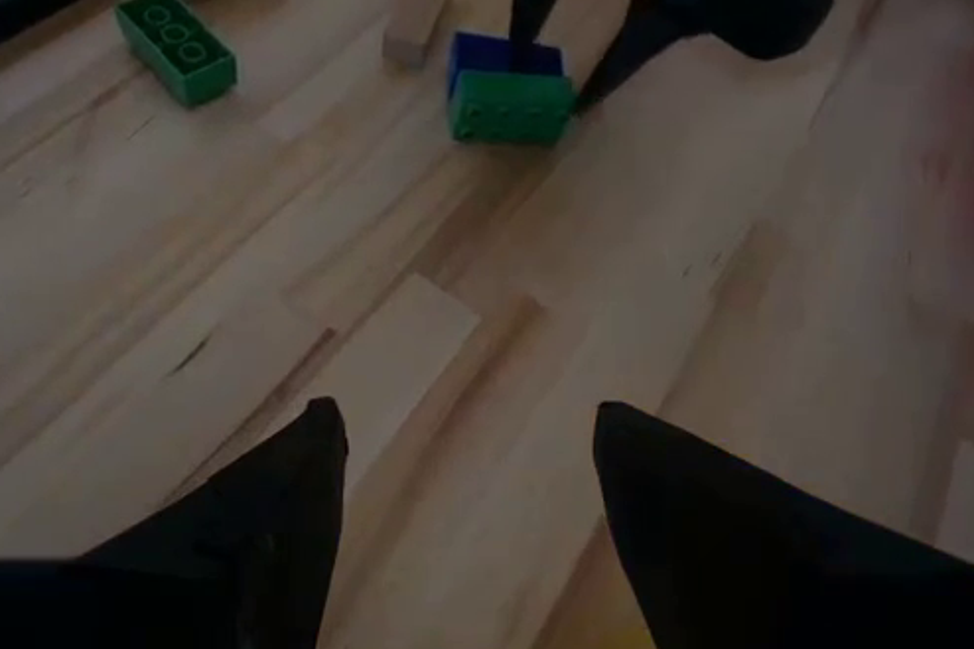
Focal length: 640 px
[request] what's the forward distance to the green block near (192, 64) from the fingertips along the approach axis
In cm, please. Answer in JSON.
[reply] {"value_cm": 25}
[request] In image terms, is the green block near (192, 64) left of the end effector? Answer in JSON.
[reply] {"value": true}
